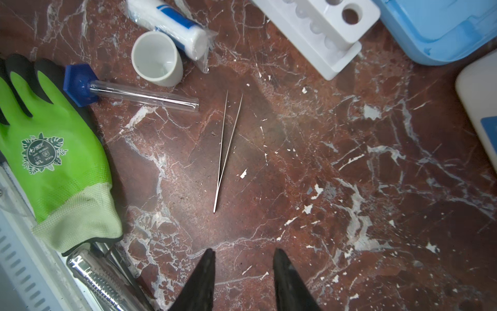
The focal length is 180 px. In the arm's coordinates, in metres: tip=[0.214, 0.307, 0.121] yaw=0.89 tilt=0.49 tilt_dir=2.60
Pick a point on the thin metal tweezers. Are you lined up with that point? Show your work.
Thin metal tweezers: at (219, 180)
Going straight down, the gripper lands at: (247, 203)
Gap right in the image ≈ -0.032 m
Gap up in the image ≈ 0.025 m
Image right, in the arm's axes = (cos(yaw), sin(yaw)) = (cos(0.89), sin(0.89)) = (0.629, 0.777)
Image up, in the arm's axes = (-sin(yaw), cos(yaw)) = (-0.777, 0.629)
Move = gap right * image right + gap up * image up = -0.032 * (0.629, 0.777) + 0.025 * (-0.777, 0.629) = (-0.040, -0.009) m
Goal = tip + move = (0.214, 0.307) + (-0.040, -0.009) = (0.174, 0.298) m
Length of the move = sqrt((-0.040)^2 + (-0.009)^2) = 0.041 m
Lined up (within 0.02 m)? 0.041 >= 0.02, so no
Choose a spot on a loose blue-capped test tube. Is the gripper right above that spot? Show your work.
Loose blue-capped test tube: at (143, 96)
Going straight down, the gripper lands at: (247, 203)
Gap right in the image ≈ -0.119 m
Gap up in the image ≈ 0.116 m
Image right, in the arm's axes = (cos(yaw), sin(yaw)) = (cos(0.89), sin(0.89)) = (0.629, 0.777)
Image up, in the arm's axes = (-sin(yaw), cos(yaw)) = (-0.777, 0.629)
Move = gap right * image right + gap up * image up = -0.119 * (0.629, 0.777) + 0.116 * (-0.777, 0.629) = (-0.165, -0.019) m
Goal = tip + move = (0.214, 0.307) + (-0.165, -0.019) = (0.049, 0.288) m
Length of the move = sqrt((-0.165)^2 + (-0.019)^2) = 0.166 m
Lined up (within 0.02 m)? 0.166 >= 0.02, so no
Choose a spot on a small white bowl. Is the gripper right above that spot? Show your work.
Small white bowl: at (157, 57)
Going straight down, the gripper lands at: (247, 203)
Gap right in the image ≈ -0.091 m
Gap up in the image ≈ 0.147 m
Image right, in the arm's axes = (cos(yaw), sin(yaw)) = (cos(0.89), sin(0.89)) = (0.629, 0.777)
Image up, in the arm's axes = (-sin(yaw), cos(yaw)) = (-0.777, 0.629)
Move = gap right * image right + gap up * image up = -0.091 * (0.629, 0.777) + 0.147 * (-0.777, 0.629) = (-0.171, 0.022) m
Goal = tip + move = (0.214, 0.307) + (-0.171, 0.022) = (0.043, 0.329) m
Length of the move = sqrt((-0.171)^2 + 0.022^2) = 0.172 m
Lined up (within 0.02 m)? 0.172 >= 0.02, so no
